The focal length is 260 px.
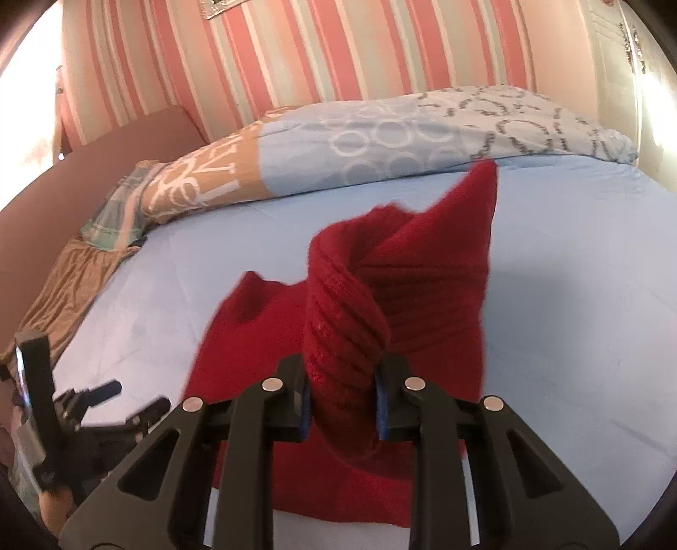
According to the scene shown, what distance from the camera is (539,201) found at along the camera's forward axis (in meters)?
0.373

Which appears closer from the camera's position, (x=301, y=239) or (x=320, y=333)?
(x=320, y=333)

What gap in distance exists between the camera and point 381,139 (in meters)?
0.534

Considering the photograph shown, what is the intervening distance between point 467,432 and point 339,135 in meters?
0.620

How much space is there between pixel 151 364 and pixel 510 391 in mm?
463

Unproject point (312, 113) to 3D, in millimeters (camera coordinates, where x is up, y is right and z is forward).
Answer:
(475, -80, 689)

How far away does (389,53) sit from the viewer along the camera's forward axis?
104.0 cm

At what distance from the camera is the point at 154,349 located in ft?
1.085

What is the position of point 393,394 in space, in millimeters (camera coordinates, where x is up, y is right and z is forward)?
(-39, 17, 74)

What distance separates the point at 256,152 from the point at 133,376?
58.5 centimetres

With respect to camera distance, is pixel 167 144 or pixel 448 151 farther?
pixel 167 144

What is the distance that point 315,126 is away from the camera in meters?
0.590

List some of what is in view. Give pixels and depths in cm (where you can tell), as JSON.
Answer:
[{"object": "sheet", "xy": [571, 339]}, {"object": "duvet", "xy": [381, 140], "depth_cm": 53.4}, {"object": "sweater", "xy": [350, 321], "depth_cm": 8.6}]

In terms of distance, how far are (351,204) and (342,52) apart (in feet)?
3.928

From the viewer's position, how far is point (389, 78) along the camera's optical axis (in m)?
1.144

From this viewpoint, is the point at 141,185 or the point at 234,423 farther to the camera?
the point at 141,185

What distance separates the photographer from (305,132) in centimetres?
59.2

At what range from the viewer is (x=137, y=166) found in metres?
0.944
